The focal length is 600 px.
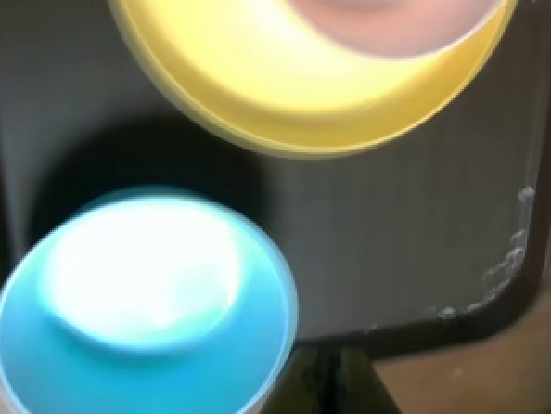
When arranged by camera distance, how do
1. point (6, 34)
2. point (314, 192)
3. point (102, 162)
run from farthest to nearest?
point (314, 192) → point (102, 162) → point (6, 34)

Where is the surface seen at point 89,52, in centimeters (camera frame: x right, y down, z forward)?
(-7.7, -6.4, 25.3)

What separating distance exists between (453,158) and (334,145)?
0.075 meters

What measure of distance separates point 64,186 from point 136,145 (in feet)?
0.117

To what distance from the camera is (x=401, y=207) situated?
31.9 cm

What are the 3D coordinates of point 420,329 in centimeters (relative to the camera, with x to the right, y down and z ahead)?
(8.5, 7.1, 35.3)

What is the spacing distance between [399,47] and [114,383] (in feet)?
0.663

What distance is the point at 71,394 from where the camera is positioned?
27.7 centimetres

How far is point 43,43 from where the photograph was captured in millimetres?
247

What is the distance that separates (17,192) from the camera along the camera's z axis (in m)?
0.267

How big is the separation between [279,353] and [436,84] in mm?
148

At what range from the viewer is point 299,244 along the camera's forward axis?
1.024ft

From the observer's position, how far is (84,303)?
0.291 meters

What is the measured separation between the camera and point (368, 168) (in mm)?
306

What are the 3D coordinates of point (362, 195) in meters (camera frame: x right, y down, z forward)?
(0.046, -0.006, 0.311)

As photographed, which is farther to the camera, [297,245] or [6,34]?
[297,245]

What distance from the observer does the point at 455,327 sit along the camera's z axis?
36.0 centimetres

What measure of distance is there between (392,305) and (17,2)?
239mm

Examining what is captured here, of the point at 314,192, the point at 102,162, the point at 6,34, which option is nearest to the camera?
the point at 6,34

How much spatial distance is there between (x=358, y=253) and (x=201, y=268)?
0.085m

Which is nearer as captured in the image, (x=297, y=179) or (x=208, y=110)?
(x=208, y=110)

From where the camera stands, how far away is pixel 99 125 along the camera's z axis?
0.265 metres

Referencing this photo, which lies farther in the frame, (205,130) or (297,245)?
(297,245)
